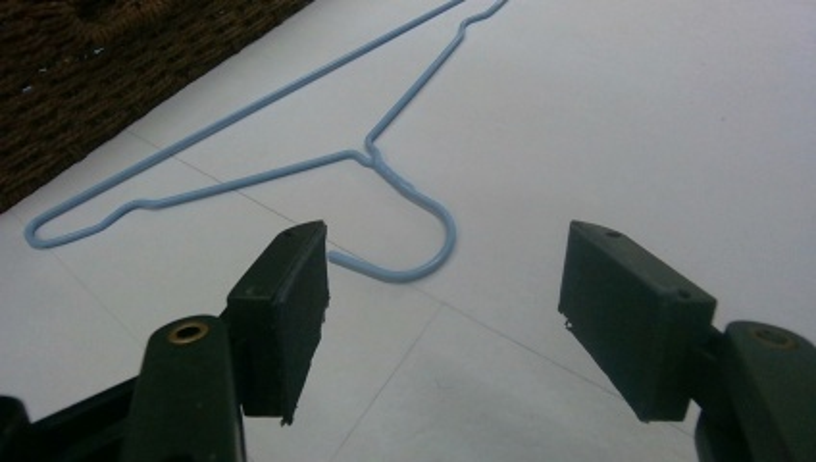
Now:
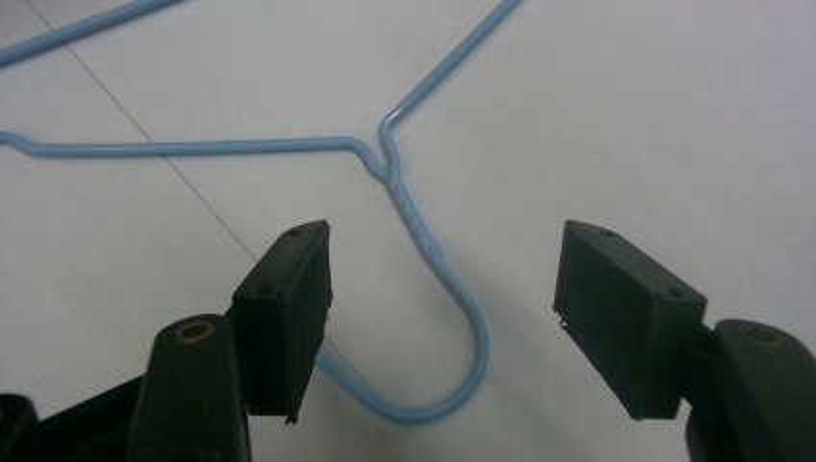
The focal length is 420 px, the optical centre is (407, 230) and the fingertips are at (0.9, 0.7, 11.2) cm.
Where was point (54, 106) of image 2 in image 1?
[166, 184]
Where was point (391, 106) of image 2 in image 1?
[371, 127]
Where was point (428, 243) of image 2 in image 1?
[406, 187]
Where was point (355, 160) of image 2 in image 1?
[352, 162]
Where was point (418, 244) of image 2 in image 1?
[400, 190]
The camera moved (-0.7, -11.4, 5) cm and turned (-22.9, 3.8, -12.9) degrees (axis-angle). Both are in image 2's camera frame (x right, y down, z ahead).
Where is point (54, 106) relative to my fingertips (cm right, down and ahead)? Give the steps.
Match in image 1: (166, 184)
Lens distortion: small
Without the rotation = (166, 184) rotated by (22.9, -3.8, 12.9) degrees = (122, -83)
Parallax in y = -83 - 106 = -189 px
Pixels from centre = -83 - 230 = -313 px
Depth = (focal length * move down - pixels from centre * move ahead) / parallax = (420 * (-11.4) - (-313) * 5) / (-189) = (-4788 - (-1565)) / (-189) = -3223 / (-189) = 17.1 cm
Right of the camera = (x - centre x) * depth / focal length = (54 - 407) * 17.1 / 420 = -14.4 cm
Down from the camera = (y - centre y) * depth / focal length = (106 - 230) * 17.1 / 420 = -5.0 cm
From the fingertips = (right, down, depth) - fingertips = (-14.4, -5.0, 17.1) - (0.9, 0.7, 11.2) = (-15.3, -5.7, 5.9) cm
Would closing now pinch that exact spot? no
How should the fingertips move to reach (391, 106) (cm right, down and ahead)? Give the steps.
Match in image 1: (371, 127)
Lens distortion: small
Without the rotation = (371, 127) rotated by (22.9, -3.8, 12.9) degrees = (383, -94)
Parallax in y = -94 - 106 = -200 px
Pixels from centre = -94 - 230 = -324 px
Depth = (focal length * move down - pixels from centre * move ahead) / parallax = (420 * (-11.4) - (-324) * 5) / (-200) = (-4788 - (-1620)) / (-200) = -3168 / (-200) = 15.8 cm
Right of the camera = (x - centre x) * depth / focal length = (391 - 407) * 15.8 / 420 = -0.6 cm
Down from the camera = (y - centre y) * depth / focal length = (106 - 230) * 15.8 / 420 = -4.7 cm
From the fingertips = (right, down, depth) - fingertips = (-0.6, -4.7, 15.8) - (0.9, 0.7, 11.2) = (-1.5, -5.4, 4.6) cm
Would closing now pinch that exact spot? no
